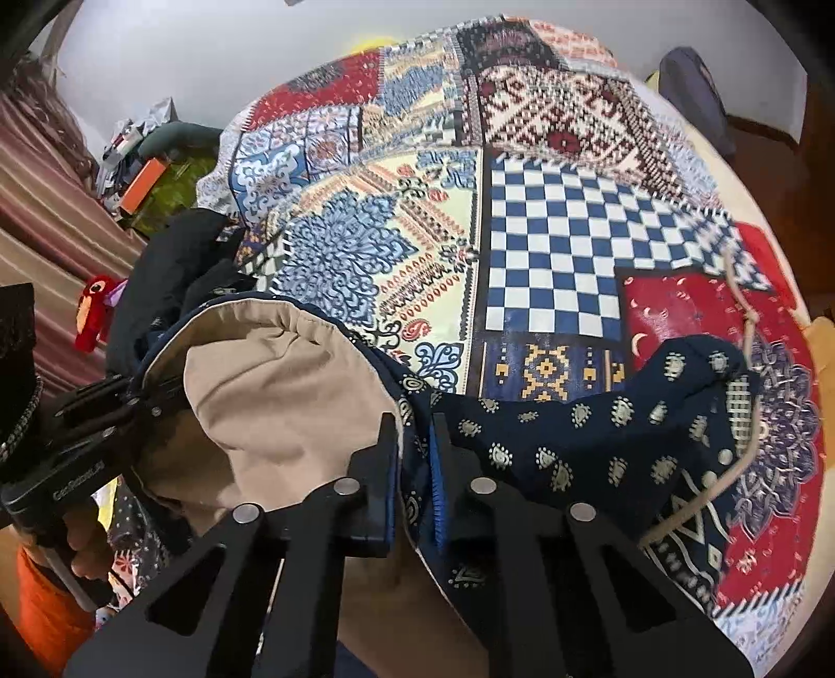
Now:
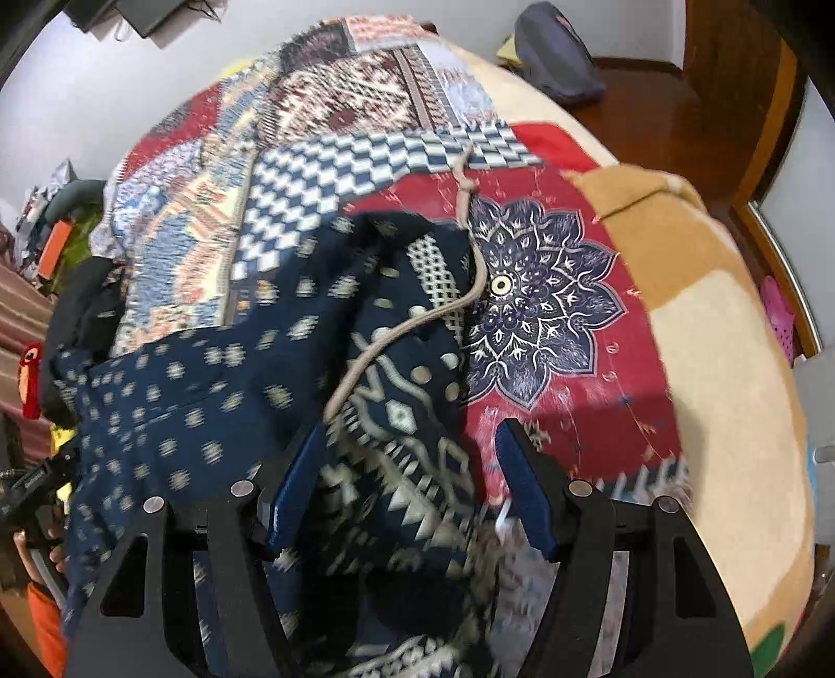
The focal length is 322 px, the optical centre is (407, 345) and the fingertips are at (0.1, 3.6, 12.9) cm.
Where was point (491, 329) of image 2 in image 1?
[748, 470]
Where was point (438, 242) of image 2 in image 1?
[750, 386]
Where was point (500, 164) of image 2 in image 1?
[748, 281]
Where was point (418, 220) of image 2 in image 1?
[731, 352]
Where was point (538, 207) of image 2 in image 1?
[788, 356]
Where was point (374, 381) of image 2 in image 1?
[700, 525]
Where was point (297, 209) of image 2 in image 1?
[566, 258]
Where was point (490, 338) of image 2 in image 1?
[747, 478]
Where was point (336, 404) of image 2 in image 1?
[653, 538]
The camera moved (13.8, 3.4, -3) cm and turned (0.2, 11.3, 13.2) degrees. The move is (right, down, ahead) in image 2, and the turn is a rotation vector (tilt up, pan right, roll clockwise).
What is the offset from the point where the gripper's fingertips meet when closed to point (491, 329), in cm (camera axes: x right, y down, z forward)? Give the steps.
In image 1: (748, 470)
Lens distortion: too large to triangulate
Estimated depth ≈ 15.3 cm
Right of the camera = (x − centre x) × depth ÷ focal length = (491 − 407) × 15.3 ÷ 322 = 4.0 cm
Down from the camera = (y − centre y) × depth ÷ focal length = (329 − 345) × 15.3 ÷ 322 = -0.8 cm
From the fingertips = (right, down, depth) − fingertips = (4.0, -0.8, 15.3) − (0.1, 3.6, 12.9) = (3.9, -4.4, 2.4) cm
Between the fingers? no
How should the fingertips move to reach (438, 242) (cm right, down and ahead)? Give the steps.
In image 1: (750, 386)
Lens distortion: too large to triangulate
Estimated depth ≈ 15.2 cm
Right of the camera ≈ 1.5 cm
Down from the camera ≈ -5.1 cm
From the fingertips = (right, down, depth) − fingertips = (1.5, -5.1, 15.2) − (0.1, 3.6, 12.9) = (1.4, -8.7, 2.3) cm
Between the fingers? no
